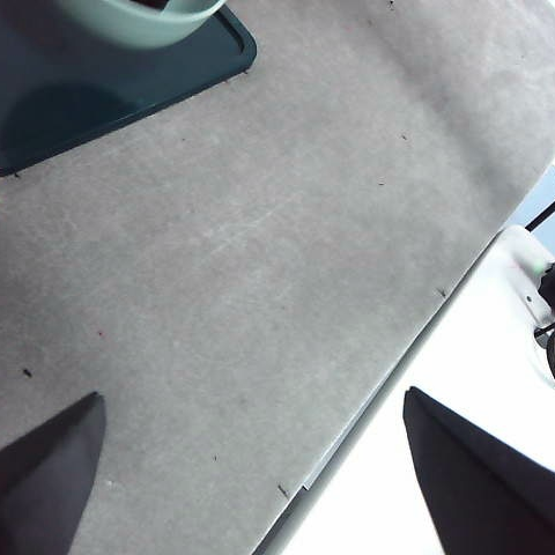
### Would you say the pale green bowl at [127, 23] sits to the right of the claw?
Nope

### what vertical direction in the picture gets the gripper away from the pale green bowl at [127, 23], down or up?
Down

